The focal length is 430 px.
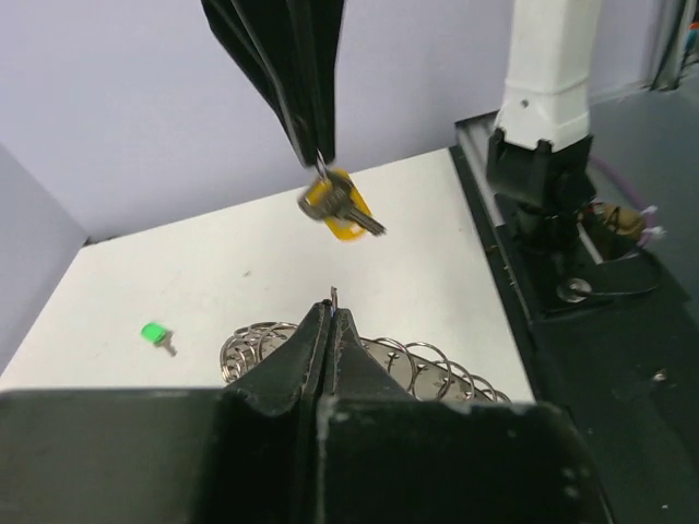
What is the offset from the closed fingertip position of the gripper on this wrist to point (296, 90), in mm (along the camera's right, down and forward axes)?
(-14, -82, 8)

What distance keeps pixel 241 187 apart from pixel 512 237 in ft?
1.623

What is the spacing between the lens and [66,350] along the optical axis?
613 mm

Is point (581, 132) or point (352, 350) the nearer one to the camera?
point (352, 350)

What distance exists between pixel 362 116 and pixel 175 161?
33.4cm

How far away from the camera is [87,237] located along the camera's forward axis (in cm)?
85.7

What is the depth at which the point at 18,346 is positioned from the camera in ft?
2.169

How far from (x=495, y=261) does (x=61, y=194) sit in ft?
2.550

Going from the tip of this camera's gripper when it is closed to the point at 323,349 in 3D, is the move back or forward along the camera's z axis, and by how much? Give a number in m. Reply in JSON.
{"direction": "back", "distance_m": 0.048}

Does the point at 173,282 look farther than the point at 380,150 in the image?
No

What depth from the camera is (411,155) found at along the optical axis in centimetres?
74.8

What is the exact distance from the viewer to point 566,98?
343 millimetres

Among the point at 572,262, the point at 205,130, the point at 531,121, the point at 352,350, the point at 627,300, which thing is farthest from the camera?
the point at 205,130

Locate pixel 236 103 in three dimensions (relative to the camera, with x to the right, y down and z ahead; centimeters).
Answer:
(-17.5, -25.9, 67.6)

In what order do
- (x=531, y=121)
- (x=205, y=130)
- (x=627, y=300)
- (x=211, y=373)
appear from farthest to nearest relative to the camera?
1. (x=205, y=130)
2. (x=211, y=373)
3. (x=627, y=300)
4. (x=531, y=121)

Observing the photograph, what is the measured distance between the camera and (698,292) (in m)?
0.396

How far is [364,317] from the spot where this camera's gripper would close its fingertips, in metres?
0.348

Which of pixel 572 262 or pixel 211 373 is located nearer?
pixel 572 262

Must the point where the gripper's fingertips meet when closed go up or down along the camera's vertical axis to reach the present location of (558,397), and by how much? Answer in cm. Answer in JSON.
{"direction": "down", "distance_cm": 9.7}

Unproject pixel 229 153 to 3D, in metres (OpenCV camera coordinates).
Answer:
(-0.202, -0.195, 0.738)

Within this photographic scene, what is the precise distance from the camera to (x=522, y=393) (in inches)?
15.03

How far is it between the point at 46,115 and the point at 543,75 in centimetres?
73.9

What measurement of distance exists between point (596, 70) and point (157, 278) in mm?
737

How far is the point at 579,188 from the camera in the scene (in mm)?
399

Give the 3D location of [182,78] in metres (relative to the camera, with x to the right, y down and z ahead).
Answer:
(-0.250, -0.287, 0.648)

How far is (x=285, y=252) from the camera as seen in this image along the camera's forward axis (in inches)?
24.31

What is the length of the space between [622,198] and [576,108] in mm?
209
